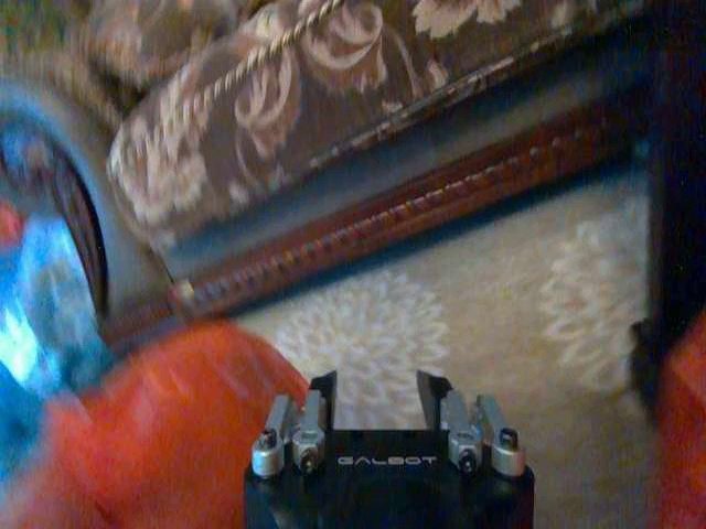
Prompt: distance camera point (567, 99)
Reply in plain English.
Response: It's 25.6 inches away.

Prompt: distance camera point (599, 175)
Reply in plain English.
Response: It's 29.5 inches away.

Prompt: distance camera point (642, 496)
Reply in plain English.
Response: It's 14.9 inches away.

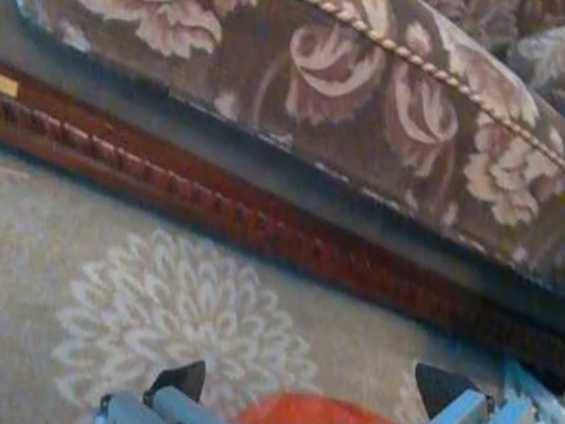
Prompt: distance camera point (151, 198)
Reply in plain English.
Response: It's 29.4 inches away.

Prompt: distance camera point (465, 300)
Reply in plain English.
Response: It's 39.3 inches away.

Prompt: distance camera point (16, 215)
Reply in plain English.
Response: It's 27.4 inches away.

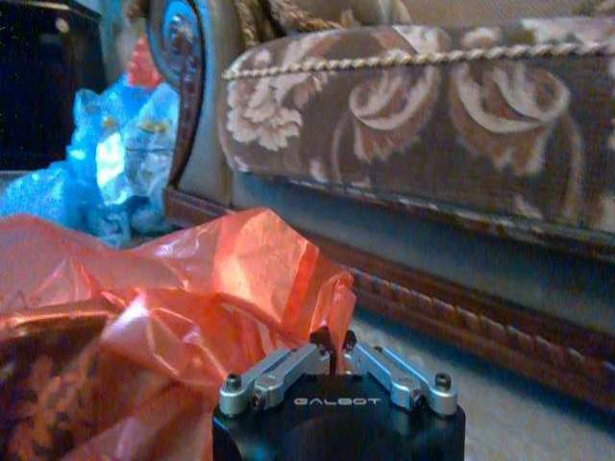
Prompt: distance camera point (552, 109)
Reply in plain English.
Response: It's 14.9 inches away.

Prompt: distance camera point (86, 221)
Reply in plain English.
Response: It's 39.2 inches away.

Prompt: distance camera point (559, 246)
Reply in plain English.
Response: It's 15.7 inches away.

